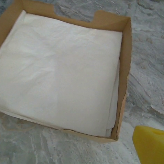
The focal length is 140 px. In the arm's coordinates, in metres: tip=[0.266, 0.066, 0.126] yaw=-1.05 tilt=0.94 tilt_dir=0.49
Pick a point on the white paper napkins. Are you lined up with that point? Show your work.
White paper napkins: pixel (52, 72)
Spot straight below the gripper: (62, 144)
Gap right in the image ≈ -0.017 m
Gap up in the image ≈ 0.104 m
Image right, in the arm's axes = (cos(yaw), sin(yaw)) = (cos(-1.05), sin(-1.05)) = (0.498, -0.867)
Image up, in the arm's axes = (-sin(yaw), cos(yaw)) = (0.867, 0.498)
Move = gap right · image right + gap up · image up = -0.017 · (0.498, -0.867) + 0.104 · (0.867, 0.498) = (0.082, 0.067) m
Goal = tip + move = (0.266, 0.066) + (0.082, 0.067) = (0.348, 0.133) m
Distance to move = √(0.082² + 0.067²) = 0.106 m
Lined up (within 0.02 m)? 0.106 ≥ 0.02, so no
